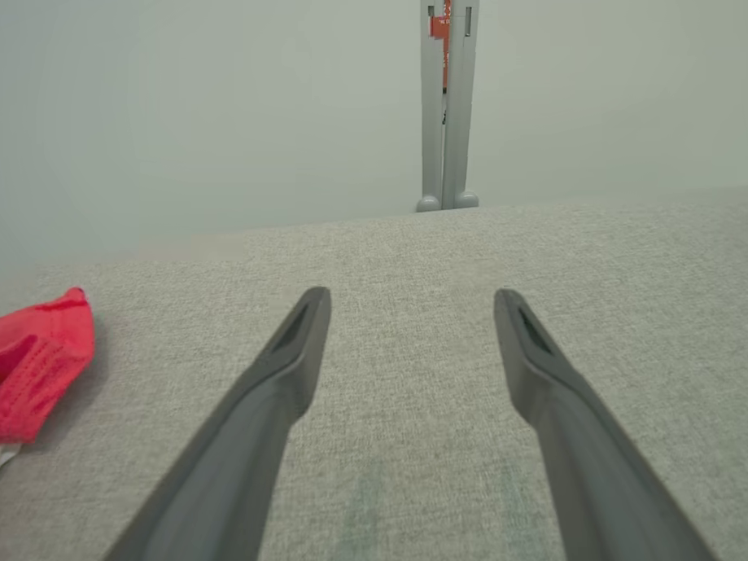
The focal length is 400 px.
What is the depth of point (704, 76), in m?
0.611
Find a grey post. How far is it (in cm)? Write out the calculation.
Pixel: (455, 106)
Endpoints: (422, 106), (471, 106)
Size in the image = 471 - 422 = 49 px
Physical size ~ 7.4 cm
Distance from the camera = focal length * physical size / size in the image = 400 * 7.4 / 49 = 60.4 cm
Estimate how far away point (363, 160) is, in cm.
59.7
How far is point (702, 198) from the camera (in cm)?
33.2
